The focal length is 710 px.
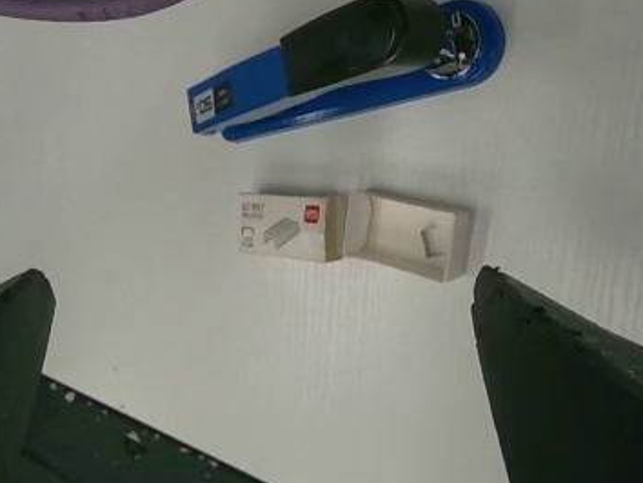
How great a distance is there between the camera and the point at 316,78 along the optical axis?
0.898ft

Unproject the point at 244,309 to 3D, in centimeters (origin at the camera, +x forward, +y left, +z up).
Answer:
(38.6, 4.2, -3.6)

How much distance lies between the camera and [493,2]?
11.45 inches

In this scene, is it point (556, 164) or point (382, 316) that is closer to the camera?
point (556, 164)

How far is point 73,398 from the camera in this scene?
1.570 feet

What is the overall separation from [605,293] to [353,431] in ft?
0.460

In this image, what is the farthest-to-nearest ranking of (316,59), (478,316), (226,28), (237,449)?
1. (237,449)
2. (226,28)
3. (316,59)
4. (478,316)

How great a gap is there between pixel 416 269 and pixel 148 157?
18.4 cm

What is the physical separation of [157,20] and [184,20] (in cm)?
2.2

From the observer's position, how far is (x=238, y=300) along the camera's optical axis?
38.8cm

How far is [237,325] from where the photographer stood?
391 millimetres

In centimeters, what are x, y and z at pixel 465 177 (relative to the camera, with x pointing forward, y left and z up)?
(30.8, -6.2, 2.8)

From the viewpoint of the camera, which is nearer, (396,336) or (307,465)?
(396,336)

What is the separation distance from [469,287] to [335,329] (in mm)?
75

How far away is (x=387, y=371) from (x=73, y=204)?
0.791ft

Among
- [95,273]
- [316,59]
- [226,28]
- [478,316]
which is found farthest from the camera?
[95,273]

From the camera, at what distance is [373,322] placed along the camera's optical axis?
343 millimetres

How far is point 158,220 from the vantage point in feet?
1.362

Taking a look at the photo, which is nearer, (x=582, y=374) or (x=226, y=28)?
(x=582, y=374)

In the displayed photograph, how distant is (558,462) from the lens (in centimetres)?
11.1

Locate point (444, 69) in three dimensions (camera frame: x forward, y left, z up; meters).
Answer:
(0.290, -0.050, 0.070)

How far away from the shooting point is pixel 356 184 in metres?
0.338

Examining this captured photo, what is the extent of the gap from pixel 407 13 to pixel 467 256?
0.374 feet
